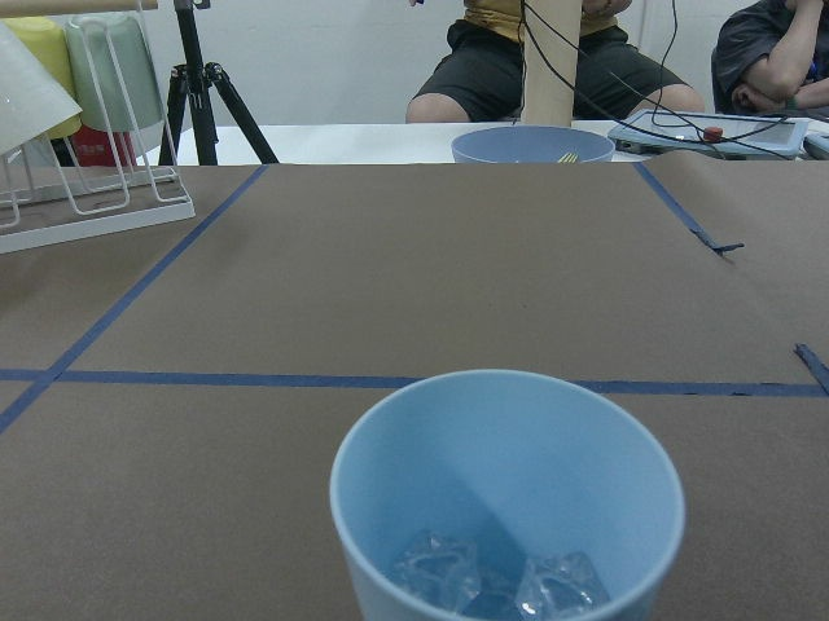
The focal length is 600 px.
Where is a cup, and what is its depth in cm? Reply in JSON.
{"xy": [520, 465], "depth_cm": 17.5}
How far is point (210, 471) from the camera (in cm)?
26.0
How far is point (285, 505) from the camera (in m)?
0.242
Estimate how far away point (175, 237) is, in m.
0.493
